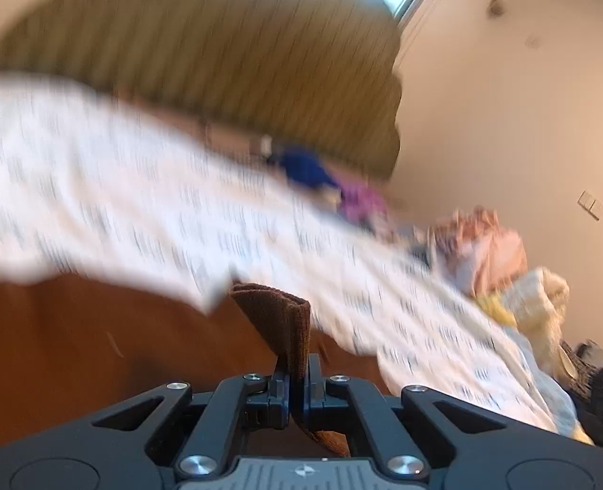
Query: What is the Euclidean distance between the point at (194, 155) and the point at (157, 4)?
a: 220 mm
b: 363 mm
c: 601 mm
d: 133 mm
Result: c
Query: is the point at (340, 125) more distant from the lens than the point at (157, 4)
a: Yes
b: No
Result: a
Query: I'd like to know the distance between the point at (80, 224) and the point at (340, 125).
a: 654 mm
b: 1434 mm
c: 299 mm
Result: b
